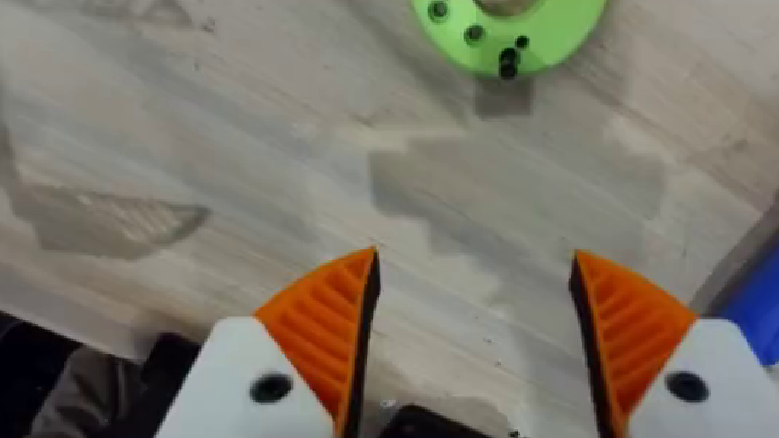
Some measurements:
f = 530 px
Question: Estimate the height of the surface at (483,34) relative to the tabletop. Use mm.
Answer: 16

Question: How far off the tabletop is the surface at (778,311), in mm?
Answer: 39

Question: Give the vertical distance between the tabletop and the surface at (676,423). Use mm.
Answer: 224

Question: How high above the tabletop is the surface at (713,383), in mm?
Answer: 217

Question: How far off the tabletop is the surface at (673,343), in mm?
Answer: 206

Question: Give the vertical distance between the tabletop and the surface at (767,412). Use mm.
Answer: 223

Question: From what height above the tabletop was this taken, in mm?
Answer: 276

